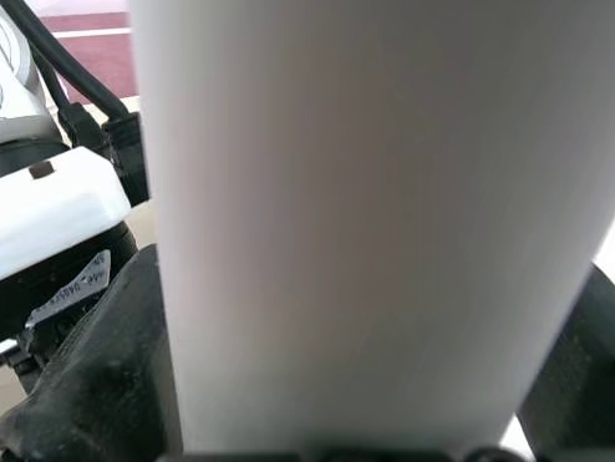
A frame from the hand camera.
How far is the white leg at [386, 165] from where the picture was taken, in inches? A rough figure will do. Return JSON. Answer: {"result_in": 2}
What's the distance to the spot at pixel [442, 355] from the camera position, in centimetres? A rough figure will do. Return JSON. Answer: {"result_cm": 6}
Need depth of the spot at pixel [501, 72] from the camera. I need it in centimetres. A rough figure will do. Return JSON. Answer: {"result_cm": 4}
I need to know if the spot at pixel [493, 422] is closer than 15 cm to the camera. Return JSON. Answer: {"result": true}
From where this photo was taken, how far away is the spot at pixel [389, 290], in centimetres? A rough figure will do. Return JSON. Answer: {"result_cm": 6}
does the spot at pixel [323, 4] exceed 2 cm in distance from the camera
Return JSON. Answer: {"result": true}
